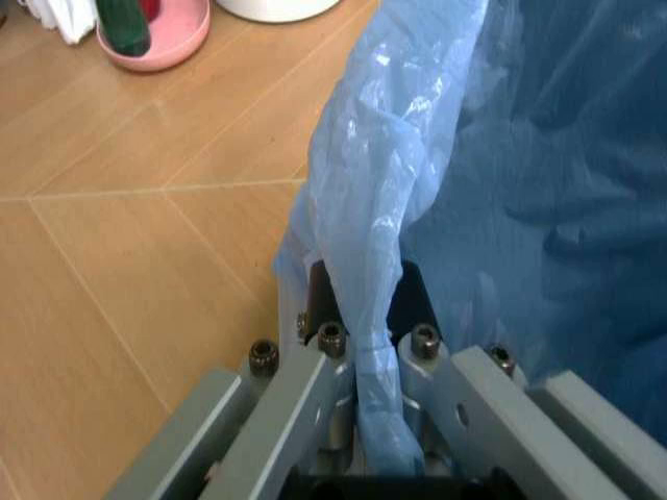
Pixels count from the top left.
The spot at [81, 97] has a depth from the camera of 584 mm.
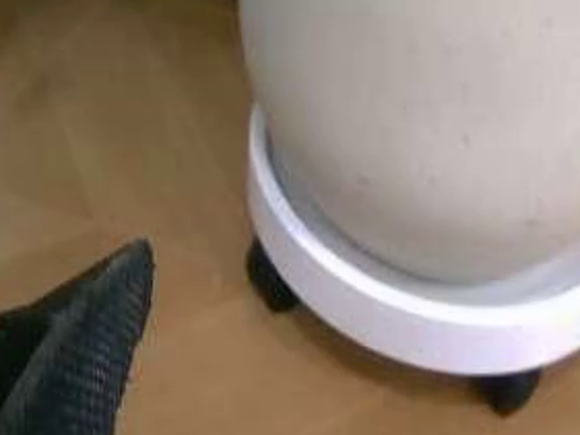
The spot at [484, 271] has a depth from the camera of 502 mm.
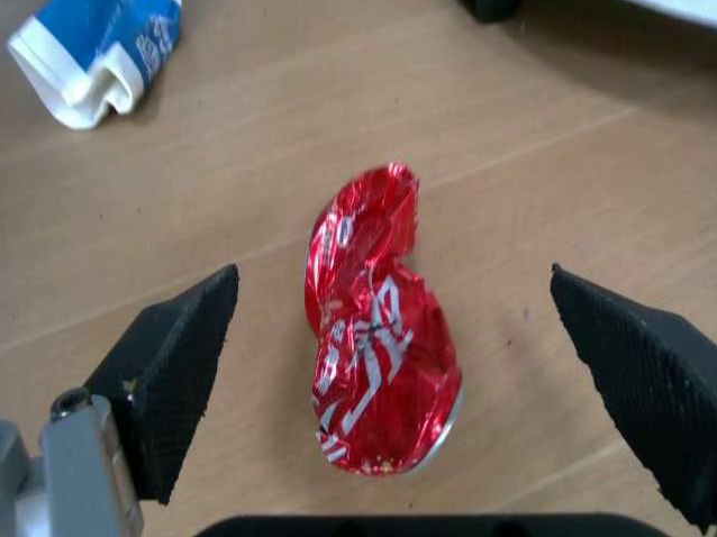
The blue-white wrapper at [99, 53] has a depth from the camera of 267 mm.
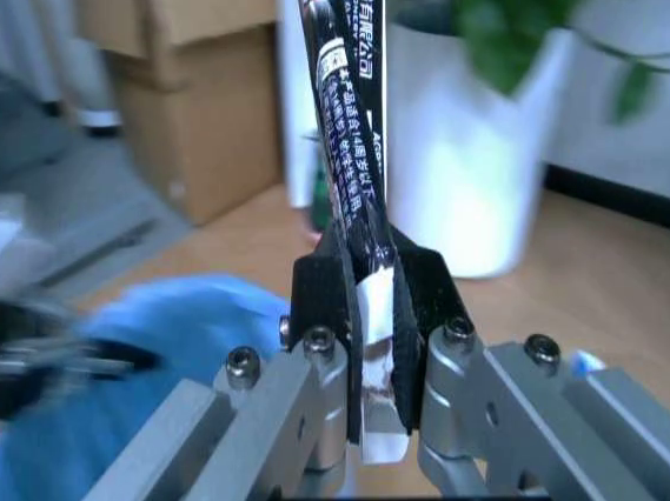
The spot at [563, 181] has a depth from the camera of 1137 mm.
